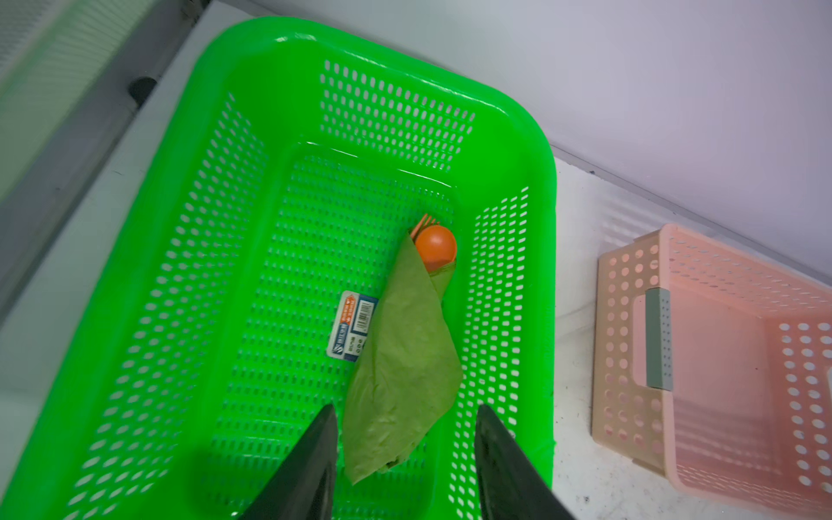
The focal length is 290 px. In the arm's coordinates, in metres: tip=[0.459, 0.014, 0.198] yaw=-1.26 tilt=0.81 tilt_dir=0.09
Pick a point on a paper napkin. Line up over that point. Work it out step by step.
Paper napkin: pixel (405, 360)
Spot straight below the gripper: (364, 388)
Offset right in the picture ≈ 0.032 m
Offset up in the picture ≈ 0.019 m
Picture right, in the arm's axes = (cos(yaw), sin(yaw)) = (cos(-1.26), sin(-1.26)) = (0.306, -0.952)
Picture up, in the arm's axes = (-sin(yaw), cos(yaw)) = (0.952, 0.306)
Move = offset right * picture right + offset up * picture up = 0.032 * (0.306, -0.952) + 0.019 * (0.952, 0.306) = (0.028, -0.025) m
Target = tip + move = (0.459, 0.014) + (0.028, -0.025) = (0.487, -0.011) m
Length of the move = sqrt(0.028^2 + (-0.025)^2) = 0.038 m
Lined up already (within 0.02 m)? 0.038 >= 0.02, so no
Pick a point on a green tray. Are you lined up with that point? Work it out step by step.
Green tray: pixel (395, 113)
Spot straight below the gripper: (364, 388)
Offset right in the picture ≈ 0.015 m
Offset up in the picture ≈ 0.207 m
Picture right, in the arm's axes = (cos(yaw), sin(yaw)) = (cos(-1.26), sin(-1.26)) = (0.306, -0.952)
Picture up, in the arm's axes = (-sin(yaw), cos(yaw)) = (0.952, 0.306)
Move = offset right * picture right + offset up * picture up = 0.015 * (0.306, -0.952) + 0.207 * (0.952, 0.306) = (0.202, 0.049) m
Target = tip + move = (0.459, 0.014) + (0.202, 0.049) = (0.661, 0.063) m
Length of the move = sqrt(0.202^2 + 0.049^2) = 0.208 m
Lined up (within 0.02 m)? 0.208 >= 0.02, so no
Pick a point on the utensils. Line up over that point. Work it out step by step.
Utensils: pixel (436, 247)
Spot straight below the gripper: (364, 388)
Offset right in the picture ≈ 0.061 m
Offset up in the picture ≈ 0.112 m
Picture right, in the arm's axes = (cos(yaw), sin(yaw)) = (cos(-1.26), sin(-1.26)) = (0.306, -0.952)
Picture up, in the arm's axes = (-sin(yaw), cos(yaw)) = (0.952, 0.306)
Move = offset right * picture right + offset up * picture up = 0.061 * (0.306, -0.952) + 0.112 * (0.952, 0.306) = (0.125, -0.024) m
Target = tip + move = (0.459, 0.014) + (0.125, -0.024) = (0.584, -0.010) m
Length of the move = sqrt(0.125^2 + (-0.024)^2) = 0.127 m
Lined up already (within 0.02 m)? 0.127 >= 0.02, so no
